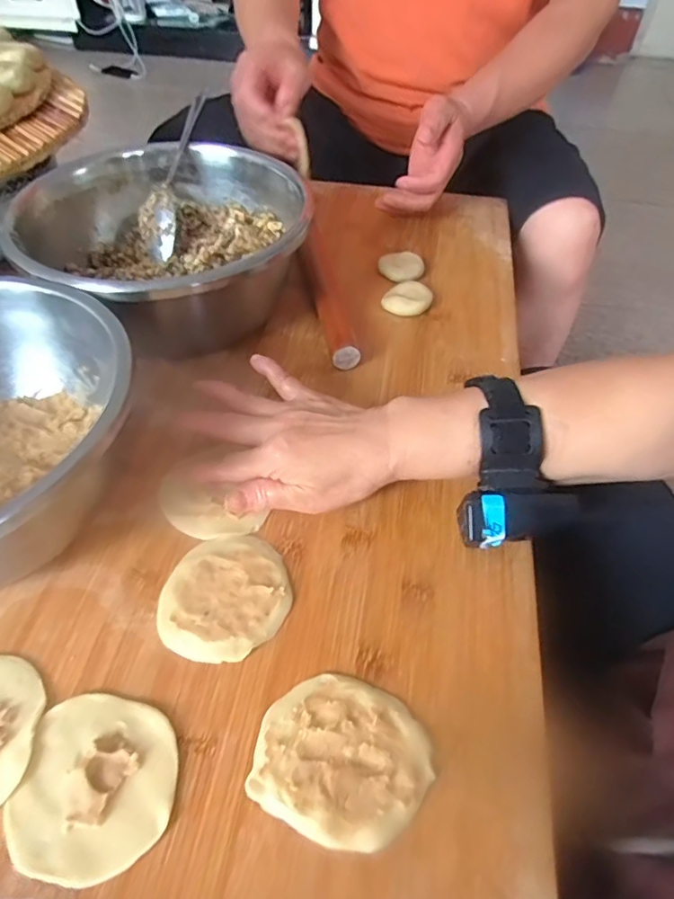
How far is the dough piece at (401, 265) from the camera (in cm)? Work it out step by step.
Endpoints: (378, 270), (424, 264)
True span ≈ 4.9 cm
Apparent span = √((424 - 378)² + (270 - 264)²) = 46 px
Focal length ≈ 540 px
Depth = focal length · true span / apparent span = 540 · 4.9 / 46 = 57.5 cm
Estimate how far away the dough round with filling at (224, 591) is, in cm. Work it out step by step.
Endpoints: (158, 598), (293, 597)
True span ≈ 8.3 cm
Apparent span = √((293 - 158)² + (598 - 597)²) = 135 px
Depth = focal length · true span / apparent span = 540 · 8.3 / 135 = 33.2 cm
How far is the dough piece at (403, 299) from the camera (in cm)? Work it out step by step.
Endpoints: (381, 299), (433, 299)
True span ≈ 5.2 cm
Apparent span = 433 - 381 = 52 px
Depth = focal length · true span / apparent span = 540 · 5.2 / 52 = 54.0 cm
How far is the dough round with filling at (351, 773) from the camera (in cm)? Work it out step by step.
Endpoints: (261, 720), (420, 806)
True span ≈ 9.2 cm
Apparent span = √((420 - 261)² + (806 - 720)²) = 181 px
Depth = focal length · true span / apparent span = 540 · 9.2 / 181 = 27.4 cm
